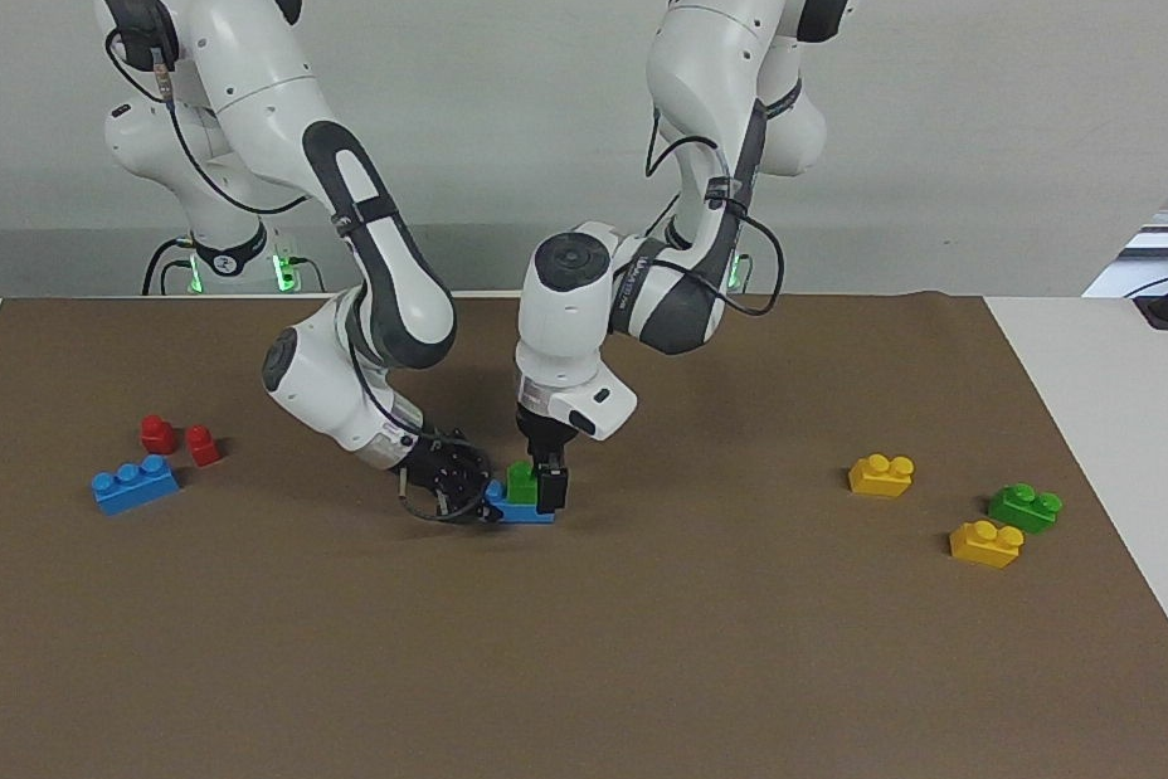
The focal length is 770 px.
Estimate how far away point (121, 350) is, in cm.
116.4
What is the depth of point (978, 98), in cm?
169.3
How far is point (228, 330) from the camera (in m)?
1.190
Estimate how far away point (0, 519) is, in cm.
99.0
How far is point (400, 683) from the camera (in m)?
0.879
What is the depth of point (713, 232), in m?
0.746
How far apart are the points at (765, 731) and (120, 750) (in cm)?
70.4
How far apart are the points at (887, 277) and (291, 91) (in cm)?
190.4
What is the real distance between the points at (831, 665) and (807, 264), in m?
1.452
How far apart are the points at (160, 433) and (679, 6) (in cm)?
79.8
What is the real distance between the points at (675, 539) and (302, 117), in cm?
65.7
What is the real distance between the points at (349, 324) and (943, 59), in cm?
153.4
